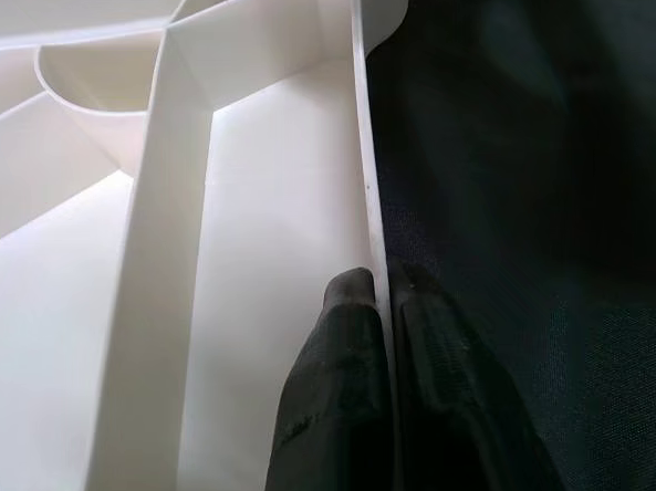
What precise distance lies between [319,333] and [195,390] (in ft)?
0.257

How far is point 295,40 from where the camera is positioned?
7.07 inches

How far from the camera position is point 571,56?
209 millimetres

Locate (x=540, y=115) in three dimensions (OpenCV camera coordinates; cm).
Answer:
(9.3, -5.7, 19.3)

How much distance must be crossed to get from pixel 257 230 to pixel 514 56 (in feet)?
0.498

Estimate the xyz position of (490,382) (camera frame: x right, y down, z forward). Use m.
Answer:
(0.022, 0.019, 0.061)

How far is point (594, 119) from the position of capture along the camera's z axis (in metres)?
0.189

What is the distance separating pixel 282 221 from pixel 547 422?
107 millimetres

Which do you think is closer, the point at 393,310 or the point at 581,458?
the point at 393,310

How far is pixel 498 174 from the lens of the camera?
0.181 metres

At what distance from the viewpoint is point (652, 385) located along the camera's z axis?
0.135m

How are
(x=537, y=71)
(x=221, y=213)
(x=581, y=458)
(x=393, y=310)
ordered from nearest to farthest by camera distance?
(x=393, y=310), (x=581, y=458), (x=221, y=213), (x=537, y=71)

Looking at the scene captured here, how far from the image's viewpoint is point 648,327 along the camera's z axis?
0.468 feet

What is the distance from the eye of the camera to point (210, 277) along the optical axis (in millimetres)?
152

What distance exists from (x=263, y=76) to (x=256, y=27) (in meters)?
0.023

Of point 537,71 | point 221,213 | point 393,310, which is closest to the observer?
point 393,310

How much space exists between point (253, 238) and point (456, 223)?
76 millimetres

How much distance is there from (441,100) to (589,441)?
0.476ft

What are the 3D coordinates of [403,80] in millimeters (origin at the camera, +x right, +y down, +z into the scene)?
(35, -77, 208)

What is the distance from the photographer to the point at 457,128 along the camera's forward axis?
0.193 meters

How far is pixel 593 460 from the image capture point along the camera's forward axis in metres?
0.128

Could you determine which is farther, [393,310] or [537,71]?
[537,71]

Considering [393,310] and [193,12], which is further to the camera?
[193,12]
